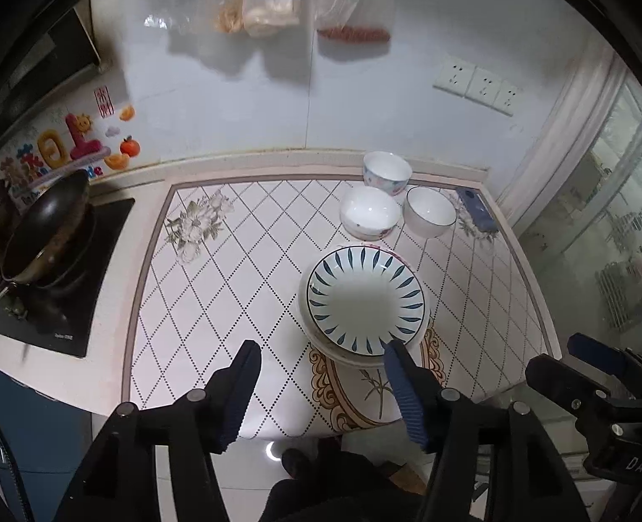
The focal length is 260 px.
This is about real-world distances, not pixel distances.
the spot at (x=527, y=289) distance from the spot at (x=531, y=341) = 127 mm
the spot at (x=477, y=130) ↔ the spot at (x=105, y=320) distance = 928 mm
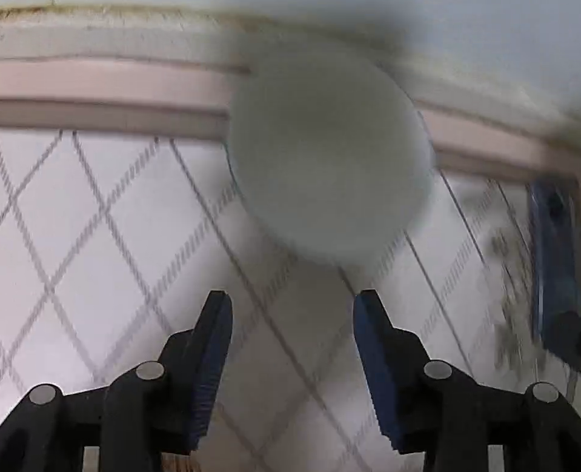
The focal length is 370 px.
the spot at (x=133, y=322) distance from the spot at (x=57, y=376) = 67 mm
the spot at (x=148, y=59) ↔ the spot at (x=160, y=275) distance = 142 mm
